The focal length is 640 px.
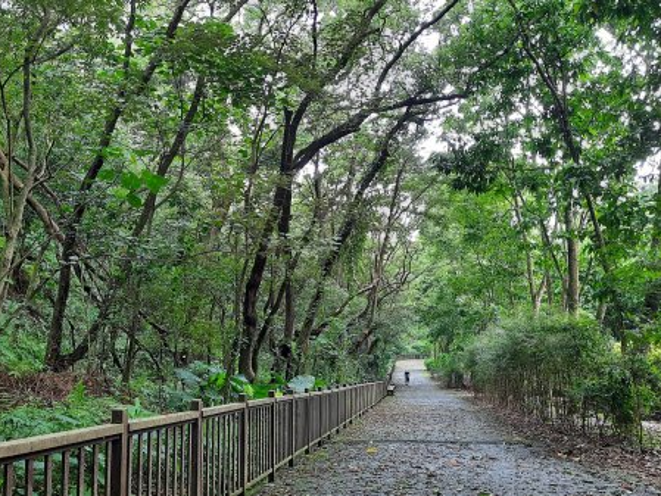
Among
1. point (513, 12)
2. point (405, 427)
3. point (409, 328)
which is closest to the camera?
point (513, 12)

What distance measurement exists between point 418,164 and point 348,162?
3.26 meters

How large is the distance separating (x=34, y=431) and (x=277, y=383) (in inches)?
327

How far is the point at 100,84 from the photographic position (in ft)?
24.7

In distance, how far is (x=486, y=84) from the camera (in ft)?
44.0

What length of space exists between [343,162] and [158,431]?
15.6 meters

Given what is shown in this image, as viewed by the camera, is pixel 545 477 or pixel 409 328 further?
pixel 409 328

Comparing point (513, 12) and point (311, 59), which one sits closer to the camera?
point (311, 59)

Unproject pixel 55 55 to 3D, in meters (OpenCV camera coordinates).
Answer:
(-3.13, -2.19, 7.22)

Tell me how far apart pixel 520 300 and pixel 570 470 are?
2496cm

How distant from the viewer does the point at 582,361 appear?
45.0 feet

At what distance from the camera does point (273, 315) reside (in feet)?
44.5

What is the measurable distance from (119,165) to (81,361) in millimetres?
4835

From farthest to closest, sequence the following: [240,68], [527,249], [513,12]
1. [527,249]
2. [513,12]
3. [240,68]

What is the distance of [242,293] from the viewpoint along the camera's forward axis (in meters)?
12.9

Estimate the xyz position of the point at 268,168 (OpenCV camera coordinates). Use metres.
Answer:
(-1.30, -1.66, 13.42)

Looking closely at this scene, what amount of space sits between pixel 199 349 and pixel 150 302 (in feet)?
5.75

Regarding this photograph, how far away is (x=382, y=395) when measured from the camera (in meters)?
32.8

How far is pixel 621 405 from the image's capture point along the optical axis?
11999 millimetres

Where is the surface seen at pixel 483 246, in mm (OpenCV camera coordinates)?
(6482, -63, 27514)

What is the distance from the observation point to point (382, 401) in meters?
31.9

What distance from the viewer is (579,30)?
42.0 ft

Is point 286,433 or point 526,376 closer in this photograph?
point 286,433
